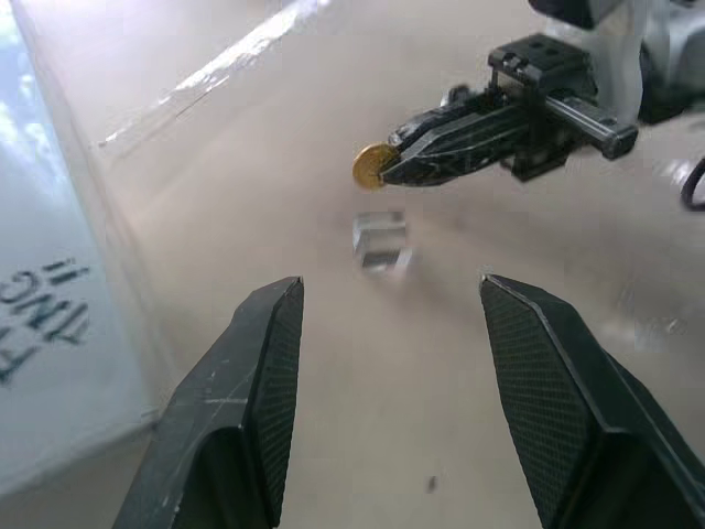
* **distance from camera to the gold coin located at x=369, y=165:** 9.2 inches
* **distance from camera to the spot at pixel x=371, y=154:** 9.0 inches
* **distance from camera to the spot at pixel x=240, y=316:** 3.0 inches
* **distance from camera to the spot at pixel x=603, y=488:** 2.4 inches
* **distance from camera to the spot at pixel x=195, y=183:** 10.3 inches
